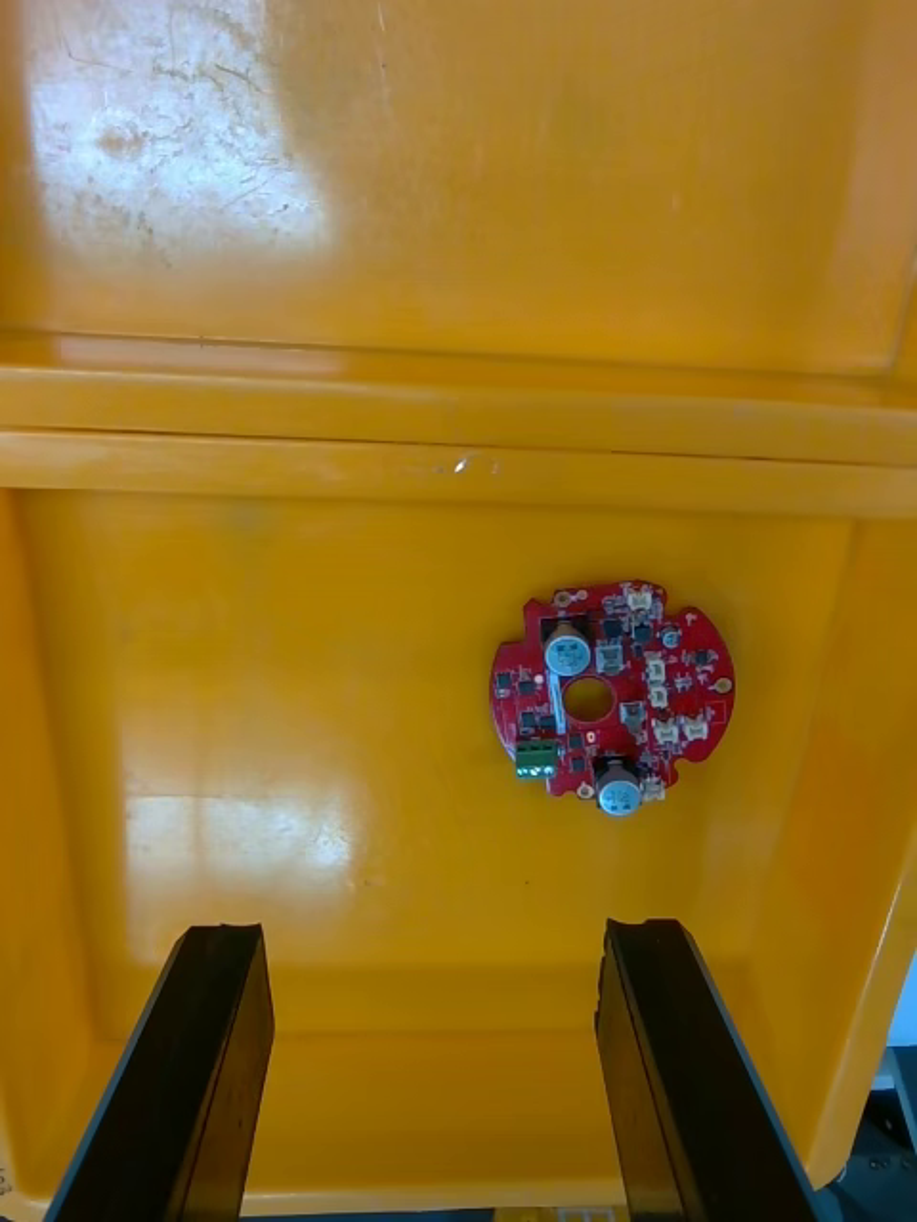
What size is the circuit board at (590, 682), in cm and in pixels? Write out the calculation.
Physical size ~ 8.6 cm
Opposite edges: (520, 640), (710, 754)
Apparent size = sqrt((710 - 520)**2 + (754 - 640)**2) = 222 px
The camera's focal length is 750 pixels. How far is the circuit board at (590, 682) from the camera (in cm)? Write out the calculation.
Distance from the camera = focal length * physical size / apparent size = 750 * 8.6 / 222 = 29.1 cm
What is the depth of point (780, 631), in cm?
28.9
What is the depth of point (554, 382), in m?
0.210
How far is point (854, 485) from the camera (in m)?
0.202
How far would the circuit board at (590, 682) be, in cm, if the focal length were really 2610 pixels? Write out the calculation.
Distance from the camera = focal length * physical size / apparent size = 2610 * 8.6 / 222 = 101.1 cm
